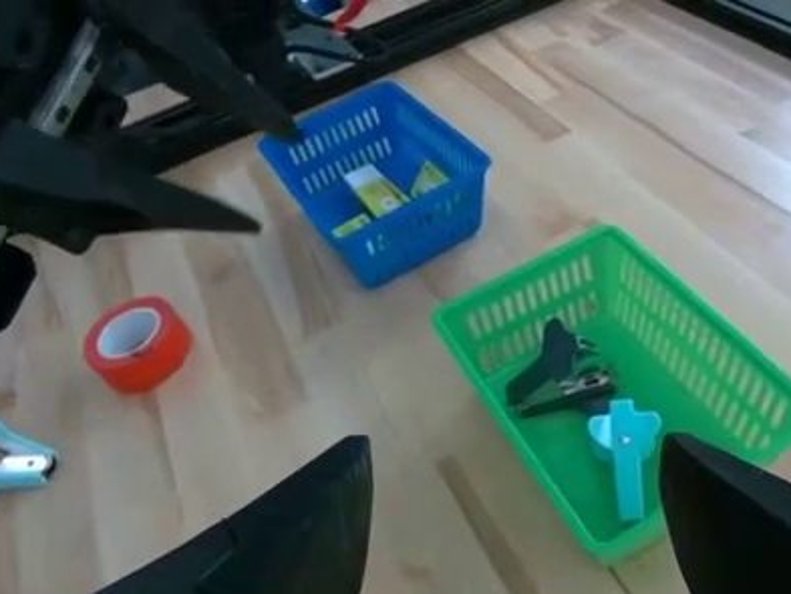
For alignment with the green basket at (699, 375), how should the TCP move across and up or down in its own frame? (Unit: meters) right: 0.103 m and down: 0.066 m
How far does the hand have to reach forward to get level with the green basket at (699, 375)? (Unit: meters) 0.206 m
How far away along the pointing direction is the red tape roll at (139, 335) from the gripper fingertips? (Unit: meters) 0.311 m
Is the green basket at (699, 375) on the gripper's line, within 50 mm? no
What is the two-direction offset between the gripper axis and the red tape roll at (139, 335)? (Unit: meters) left: 0.228 m and down: 0.080 m
